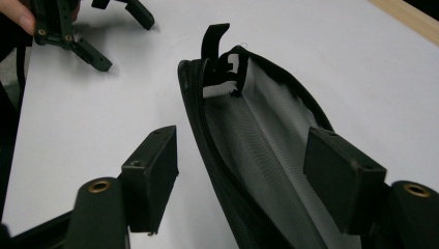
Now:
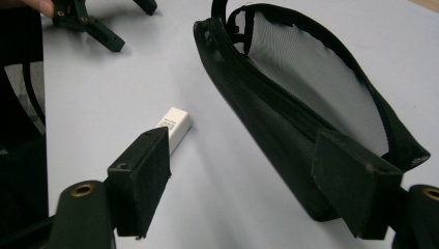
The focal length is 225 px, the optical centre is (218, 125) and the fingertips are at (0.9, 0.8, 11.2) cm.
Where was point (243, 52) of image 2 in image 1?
[236, 88]
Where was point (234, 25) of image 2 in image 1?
[227, 63]
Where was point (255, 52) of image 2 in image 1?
[248, 91]
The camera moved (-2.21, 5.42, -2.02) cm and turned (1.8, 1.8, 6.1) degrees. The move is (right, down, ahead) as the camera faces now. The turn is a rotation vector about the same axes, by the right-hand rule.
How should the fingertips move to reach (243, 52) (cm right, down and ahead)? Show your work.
Same point in image 1: (236, 88)
Lens distortion: small
With the camera's turn undone = (236, 88) rotated by (-1.8, -1.8, -6.1) degrees = (225, 94)
Disparity in y = 94 - 52 = 42 px
Pixels from centre = 94 - 125 = -31 px
Depth = (focal length * move down - pixels from centre * move ahead) / disparity = (225 * 5.42 - (-31) * (-2.02)) / 42 = (1219.5 - 62.62) / 42 = 1156.88 / 42 = 27.5 cm
Right of the camera = (x - centre x) * depth / focal length = (243 - 218) * 27.5 / 225 = 3.1 cm
Down from the camera = (y - centre y) * depth / focal length = (52 - 125) * 27.5 / 225 = -8.9 cm
From the fingertips = (right, down, depth) - fingertips = (3.1, -8.9, 27.5) - (0.9, 0.8, 11.2) = (2.2, -9.7, 16.3) cm
Would closing now pinch that exact spot? no
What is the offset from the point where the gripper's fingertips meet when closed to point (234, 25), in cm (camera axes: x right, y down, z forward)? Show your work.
Same point in image 1: (227, 63)
Lens distortion: small
With the camera's turn undone = (227, 63) rotated by (-1.8, -1.8, -6.1) degrees = (214, 70)
Disparity in y = 70 - 25 = 45 px
Pixels from centre = 70 - 125 = -55 px
Depth = (focal length * move down - pixels from centre * move ahead) / disparity = (225 * 5.42 - (-55) * (-2.02)) / 45 = (1219.5 - 111.1) / 45 = 1108.4 / 45 = 24.6 cm
Right of the camera = (x - centre x) * depth / focal length = (234 - 218) * 24.6 / 225 = 1.7 cm
Down from the camera = (y - centre y) * depth / focal length = (25 - 125) * 24.6 / 225 = -10.9 cm
From the fingertips = (right, down, depth) - fingertips = (1.7, -10.9, 24.6) - (0.9, 0.8, 11.2) = (0.8, -11.7, 13.4) cm
Would closing now pinch that exact spot? no
